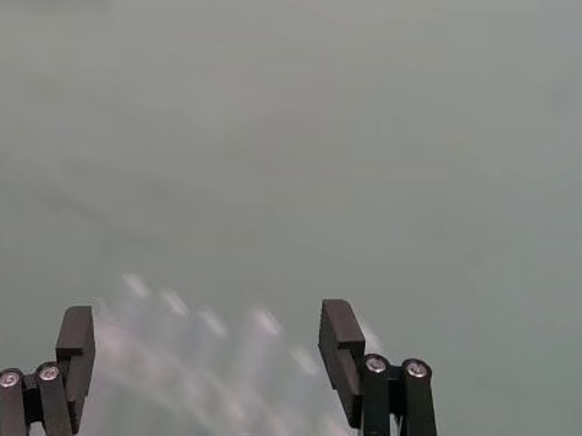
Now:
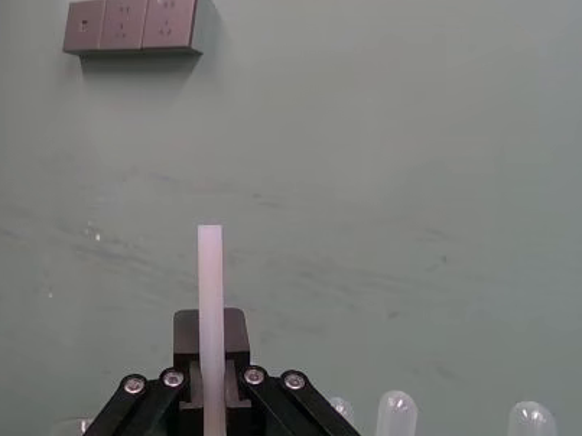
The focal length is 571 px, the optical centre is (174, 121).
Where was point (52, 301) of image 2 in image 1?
out of view
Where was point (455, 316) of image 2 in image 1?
[276, 248]
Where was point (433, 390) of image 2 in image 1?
[246, 306]
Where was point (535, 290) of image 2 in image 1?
[343, 234]
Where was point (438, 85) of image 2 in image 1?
[306, 47]
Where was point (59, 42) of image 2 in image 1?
out of view
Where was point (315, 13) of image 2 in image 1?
out of view
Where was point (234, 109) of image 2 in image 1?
[115, 27]
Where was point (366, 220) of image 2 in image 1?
[219, 155]
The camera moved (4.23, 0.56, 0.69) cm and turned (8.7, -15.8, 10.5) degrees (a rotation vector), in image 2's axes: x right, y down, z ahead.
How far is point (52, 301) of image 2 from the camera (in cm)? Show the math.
Same point in image 1: out of view, so can't triangulate
Depth ~ 91.3 cm
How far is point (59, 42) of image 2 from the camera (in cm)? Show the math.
Same point in image 1: out of view, so can't triangulate
Depth ~ 101.0 cm
